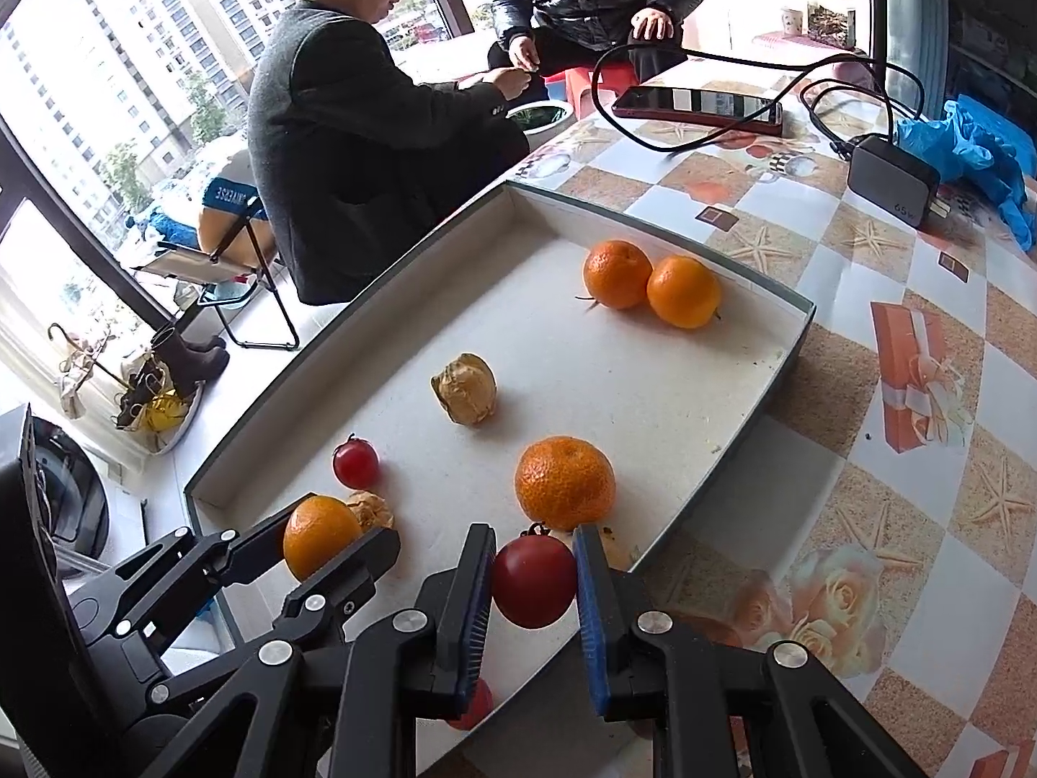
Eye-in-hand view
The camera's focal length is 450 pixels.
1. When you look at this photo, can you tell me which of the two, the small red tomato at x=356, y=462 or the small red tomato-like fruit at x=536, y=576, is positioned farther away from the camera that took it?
small red tomato
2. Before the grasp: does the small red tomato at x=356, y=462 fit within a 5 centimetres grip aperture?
yes
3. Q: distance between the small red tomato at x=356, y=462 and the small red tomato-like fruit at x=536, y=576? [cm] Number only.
12.7
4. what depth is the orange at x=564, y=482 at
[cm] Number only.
15.4
